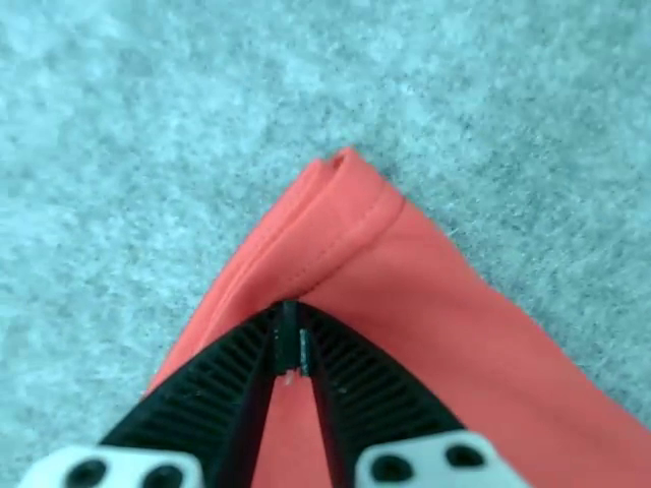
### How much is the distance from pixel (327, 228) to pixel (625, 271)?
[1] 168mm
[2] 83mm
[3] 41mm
2

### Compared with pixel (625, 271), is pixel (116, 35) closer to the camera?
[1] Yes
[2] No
1

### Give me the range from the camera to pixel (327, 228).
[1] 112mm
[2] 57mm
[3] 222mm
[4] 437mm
1

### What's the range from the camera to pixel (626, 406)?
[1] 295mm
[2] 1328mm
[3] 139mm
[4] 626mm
3

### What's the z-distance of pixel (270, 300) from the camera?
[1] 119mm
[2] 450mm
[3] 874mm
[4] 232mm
1

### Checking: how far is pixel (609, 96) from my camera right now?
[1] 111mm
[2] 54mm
1

